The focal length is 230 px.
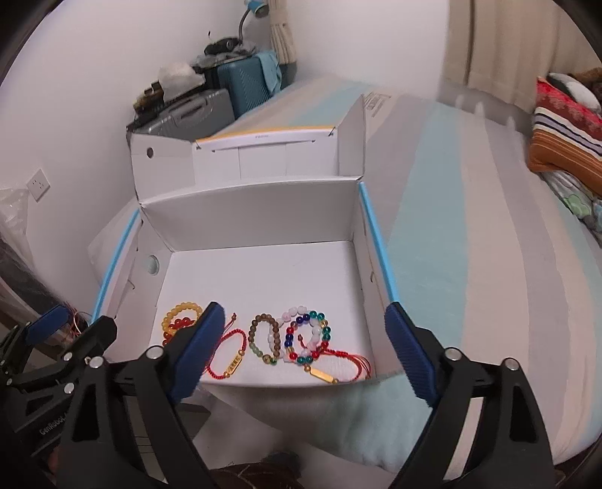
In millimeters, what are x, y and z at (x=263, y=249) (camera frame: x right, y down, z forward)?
(-70, 7, 371)

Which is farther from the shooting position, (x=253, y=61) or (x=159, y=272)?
(x=253, y=61)

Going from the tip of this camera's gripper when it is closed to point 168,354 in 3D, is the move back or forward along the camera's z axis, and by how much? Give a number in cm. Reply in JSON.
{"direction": "back", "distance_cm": 6.3}

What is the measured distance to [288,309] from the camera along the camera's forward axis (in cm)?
30.4

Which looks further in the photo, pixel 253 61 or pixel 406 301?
pixel 253 61

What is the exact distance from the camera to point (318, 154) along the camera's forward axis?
487 mm

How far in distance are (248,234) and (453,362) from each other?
330 mm

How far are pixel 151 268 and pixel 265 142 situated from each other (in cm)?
34.9

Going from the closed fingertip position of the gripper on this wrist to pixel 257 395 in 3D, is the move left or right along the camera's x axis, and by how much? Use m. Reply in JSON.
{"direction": "left", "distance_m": 0.062}

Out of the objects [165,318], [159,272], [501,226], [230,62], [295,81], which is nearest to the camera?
[165,318]

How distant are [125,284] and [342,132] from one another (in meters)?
0.451

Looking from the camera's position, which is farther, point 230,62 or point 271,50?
point 271,50

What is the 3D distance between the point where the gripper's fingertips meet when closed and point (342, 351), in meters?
0.169

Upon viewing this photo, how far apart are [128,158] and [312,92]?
888 millimetres

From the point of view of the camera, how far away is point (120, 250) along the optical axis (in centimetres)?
24.2

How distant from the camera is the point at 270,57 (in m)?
0.893

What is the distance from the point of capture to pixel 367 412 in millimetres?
214

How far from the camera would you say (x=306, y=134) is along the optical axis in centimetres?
47.2

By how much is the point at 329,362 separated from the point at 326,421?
76 millimetres

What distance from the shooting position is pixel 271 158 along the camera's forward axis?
488mm

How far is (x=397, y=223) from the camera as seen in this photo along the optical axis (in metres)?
0.394

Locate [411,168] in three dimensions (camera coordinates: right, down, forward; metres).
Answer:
(0.266, -0.196, 0.526)

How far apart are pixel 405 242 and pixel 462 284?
0.394 feet

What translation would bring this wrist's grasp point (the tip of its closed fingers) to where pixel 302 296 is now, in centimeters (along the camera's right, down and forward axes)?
(-0.7, 3.4, 18.6)

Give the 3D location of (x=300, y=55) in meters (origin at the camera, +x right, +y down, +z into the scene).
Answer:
(-0.037, -1.083, 0.997)

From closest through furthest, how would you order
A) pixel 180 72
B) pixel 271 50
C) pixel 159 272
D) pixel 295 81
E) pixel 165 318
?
1. pixel 165 318
2. pixel 159 272
3. pixel 180 72
4. pixel 271 50
5. pixel 295 81

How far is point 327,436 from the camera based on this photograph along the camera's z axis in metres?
0.202
